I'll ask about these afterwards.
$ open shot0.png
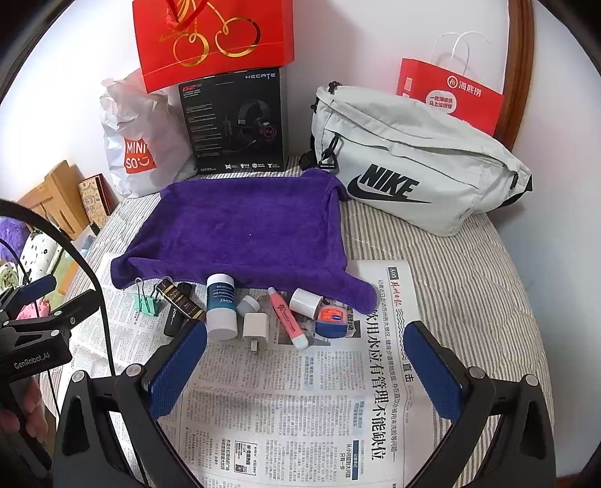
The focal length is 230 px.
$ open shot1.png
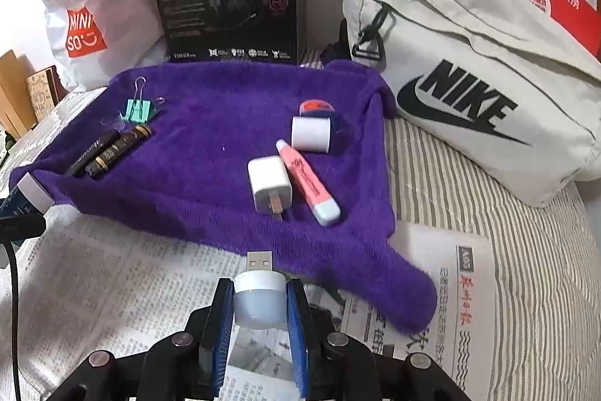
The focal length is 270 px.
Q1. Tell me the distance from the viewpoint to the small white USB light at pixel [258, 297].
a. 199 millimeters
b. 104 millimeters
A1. b

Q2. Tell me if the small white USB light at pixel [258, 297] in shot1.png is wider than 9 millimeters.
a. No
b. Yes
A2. b

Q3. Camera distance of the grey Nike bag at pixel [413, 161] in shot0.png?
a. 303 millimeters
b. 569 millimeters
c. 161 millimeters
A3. a

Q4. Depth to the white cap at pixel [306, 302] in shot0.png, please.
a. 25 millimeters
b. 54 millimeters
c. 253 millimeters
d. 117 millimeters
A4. c

